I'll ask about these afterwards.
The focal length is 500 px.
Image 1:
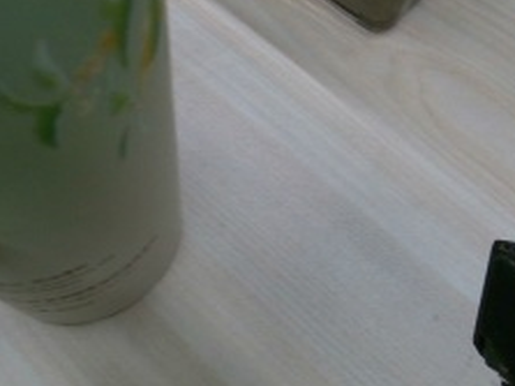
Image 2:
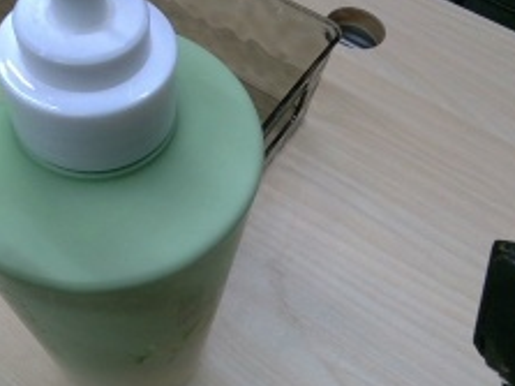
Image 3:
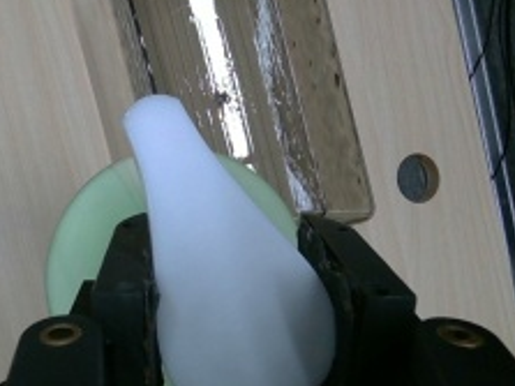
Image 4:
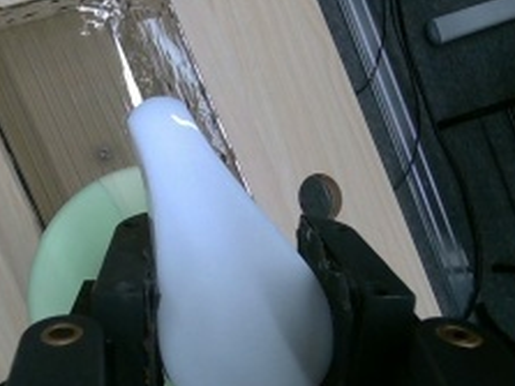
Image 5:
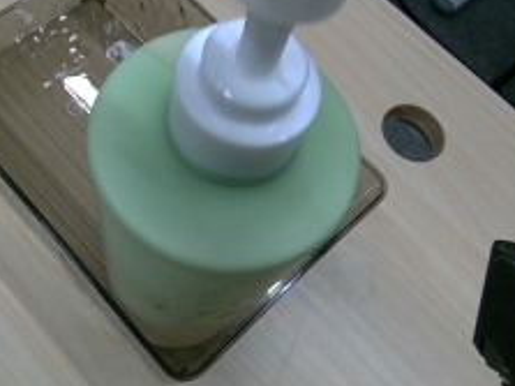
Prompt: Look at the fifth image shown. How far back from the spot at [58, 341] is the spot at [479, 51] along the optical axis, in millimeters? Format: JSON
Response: {"answer_mm": 1052}

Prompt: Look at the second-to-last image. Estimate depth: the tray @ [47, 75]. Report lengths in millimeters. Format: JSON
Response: {"answer_mm": 408}

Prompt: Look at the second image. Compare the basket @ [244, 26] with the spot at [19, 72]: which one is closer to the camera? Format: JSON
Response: {"answer": "spot at [19, 72]"}

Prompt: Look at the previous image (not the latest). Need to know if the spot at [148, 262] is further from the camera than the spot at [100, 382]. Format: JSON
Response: {"answer": true}

